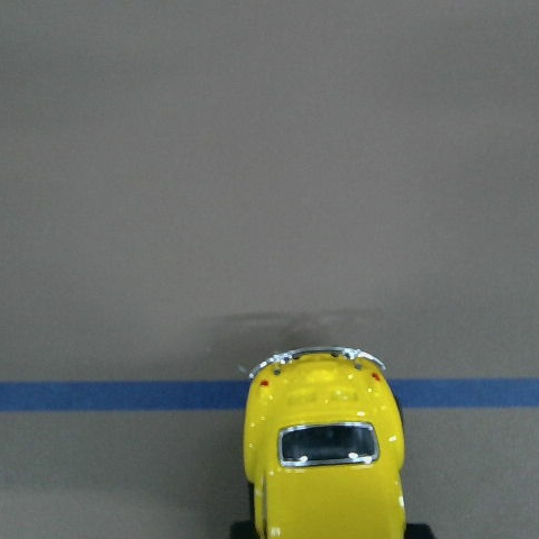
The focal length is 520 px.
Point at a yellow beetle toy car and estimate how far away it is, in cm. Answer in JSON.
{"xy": [323, 438], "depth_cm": 12.5}
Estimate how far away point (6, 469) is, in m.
0.182
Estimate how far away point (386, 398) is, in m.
0.136
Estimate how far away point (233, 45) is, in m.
0.192
